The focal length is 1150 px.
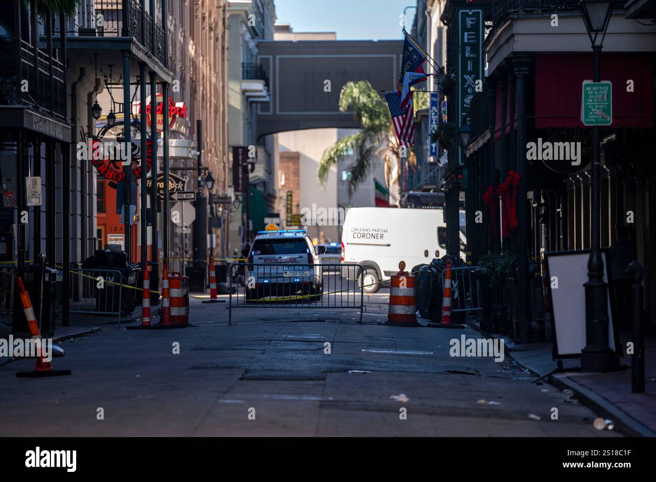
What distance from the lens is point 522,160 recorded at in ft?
54.5

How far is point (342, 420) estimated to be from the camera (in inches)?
356

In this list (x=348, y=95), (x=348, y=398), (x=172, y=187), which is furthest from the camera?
(x=348, y=95)

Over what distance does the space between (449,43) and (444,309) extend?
14355 mm

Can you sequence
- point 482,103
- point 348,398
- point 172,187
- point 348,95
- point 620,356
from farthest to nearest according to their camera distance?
point 348,95
point 172,187
point 482,103
point 620,356
point 348,398

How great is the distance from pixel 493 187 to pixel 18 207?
7.74 m

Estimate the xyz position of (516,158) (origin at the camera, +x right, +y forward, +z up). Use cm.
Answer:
(286, 1734, 126)

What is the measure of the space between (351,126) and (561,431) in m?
68.5

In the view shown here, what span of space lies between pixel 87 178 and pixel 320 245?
8.78 meters

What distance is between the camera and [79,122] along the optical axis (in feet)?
95.8

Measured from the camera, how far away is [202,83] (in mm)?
55125

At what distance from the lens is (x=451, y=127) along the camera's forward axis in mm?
31906

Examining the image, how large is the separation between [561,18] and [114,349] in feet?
25.6

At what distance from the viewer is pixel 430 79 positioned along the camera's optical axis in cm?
5950

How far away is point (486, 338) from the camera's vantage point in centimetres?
1814

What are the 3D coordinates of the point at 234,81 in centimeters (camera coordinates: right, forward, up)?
(-573, 7050, 980)

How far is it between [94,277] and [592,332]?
38.1 ft

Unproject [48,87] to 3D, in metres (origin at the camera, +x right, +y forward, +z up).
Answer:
(-4.66, 19.08, 2.56)

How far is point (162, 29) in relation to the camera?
28.6 m

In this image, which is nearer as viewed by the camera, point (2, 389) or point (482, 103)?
point (2, 389)

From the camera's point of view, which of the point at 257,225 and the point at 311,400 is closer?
the point at 311,400

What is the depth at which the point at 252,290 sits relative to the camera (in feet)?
74.4

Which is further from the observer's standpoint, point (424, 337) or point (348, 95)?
point (348, 95)
